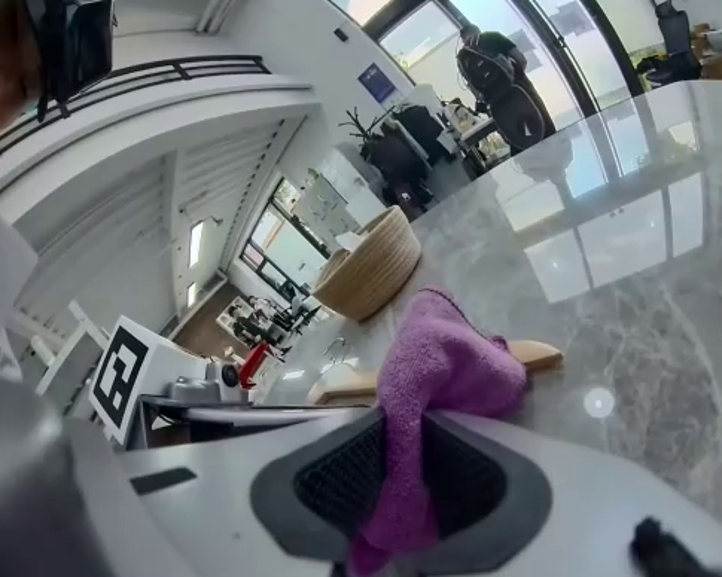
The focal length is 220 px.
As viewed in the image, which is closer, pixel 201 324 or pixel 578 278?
pixel 578 278

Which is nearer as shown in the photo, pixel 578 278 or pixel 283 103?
pixel 578 278

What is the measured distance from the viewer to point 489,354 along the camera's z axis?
0.098 m

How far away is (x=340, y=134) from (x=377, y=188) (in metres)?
0.982

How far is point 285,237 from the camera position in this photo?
472.2 cm

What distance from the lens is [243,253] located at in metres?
5.077

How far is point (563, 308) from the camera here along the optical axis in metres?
0.118

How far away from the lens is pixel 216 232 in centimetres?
425.9

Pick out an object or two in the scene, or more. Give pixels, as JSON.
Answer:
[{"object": "grey marble tabletop", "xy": [698, 292]}]

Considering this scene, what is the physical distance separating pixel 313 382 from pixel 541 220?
0.388 meters

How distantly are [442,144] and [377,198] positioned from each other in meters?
1.018

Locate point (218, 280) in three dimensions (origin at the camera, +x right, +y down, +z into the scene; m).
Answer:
(-3.390, -0.209, 5.065)

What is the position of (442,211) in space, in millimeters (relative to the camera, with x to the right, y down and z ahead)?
(183, -179, 479)

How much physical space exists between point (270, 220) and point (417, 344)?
512.6 cm

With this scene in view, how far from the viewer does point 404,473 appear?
0.282 feet

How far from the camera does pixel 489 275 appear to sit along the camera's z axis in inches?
8.22

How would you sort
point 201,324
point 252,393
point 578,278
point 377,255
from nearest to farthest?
point 578,278 < point 377,255 < point 252,393 < point 201,324

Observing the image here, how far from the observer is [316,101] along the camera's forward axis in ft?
8.609
